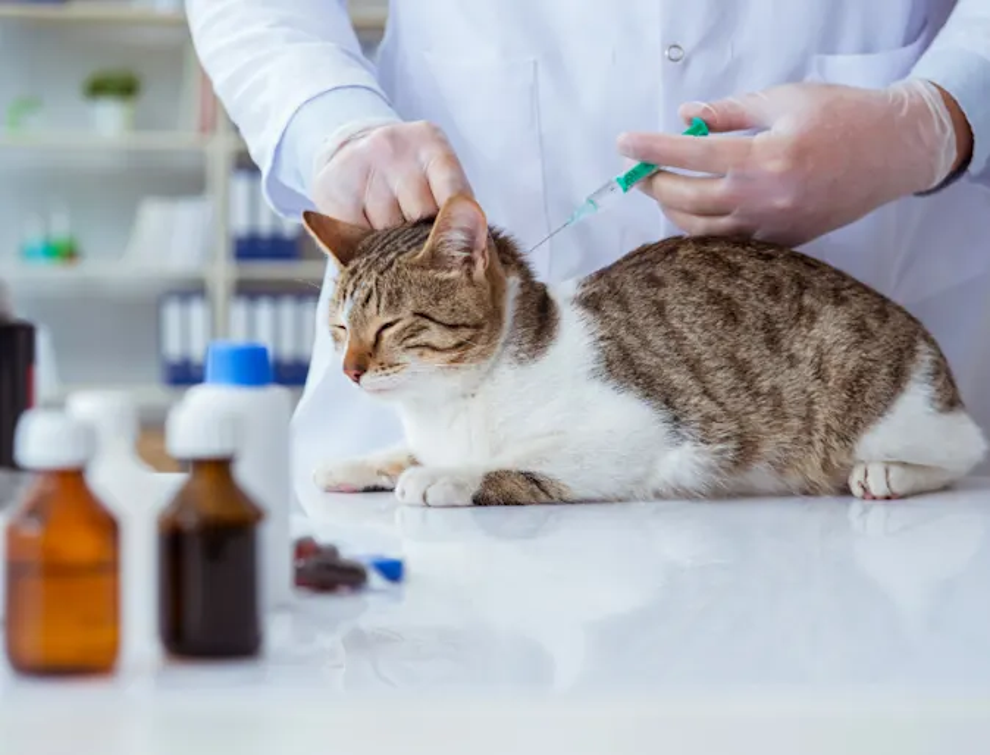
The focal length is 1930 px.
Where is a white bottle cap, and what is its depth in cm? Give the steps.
Position in the image: (52, 441)
Endpoints: (15, 436), (93, 445)
Size in the image = √((93 - 15)² + (445 - 436)²) = 79 px
True size ≈ 2.6 cm
Distance from the camera = focal length · true size / size in the image = 1930 · 2.6 / 79 = 63.5 cm
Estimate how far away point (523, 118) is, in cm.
138.8
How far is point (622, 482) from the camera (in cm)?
121.7
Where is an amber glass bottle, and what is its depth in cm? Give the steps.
Position in the image: (209, 545)
Endpoints: (203, 410), (212, 657)
Size in the image = √((212 - 203)² + (657 - 410)²) = 247 px
True size ≈ 8.6 cm
Distance from the camera = focal length · true size / size in the image = 1930 · 8.6 / 247 = 67.2 cm
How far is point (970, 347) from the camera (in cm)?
147.4
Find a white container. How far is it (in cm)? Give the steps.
Position in the image: (128, 508)
Endpoints: (107, 391), (152, 661)
Size in the image = √((152 - 107)² + (661 - 391)²) = 274 px
True size ≈ 11.9 cm
Distance from the camera = focal length · true size / size in the image = 1930 · 11.9 / 274 = 83.8 cm
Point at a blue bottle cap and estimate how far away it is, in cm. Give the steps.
Position in the image: (238, 363)
Endpoints: (206, 360), (271, 366)
Size in the image = √((271 - 206)² + (366 - 360)²) = 65 px
True size ≈ 2.6 cm
Distance from the camera = focal length · true size / size in the image = 1930 · 2.6 / 65 = 77.2 cm
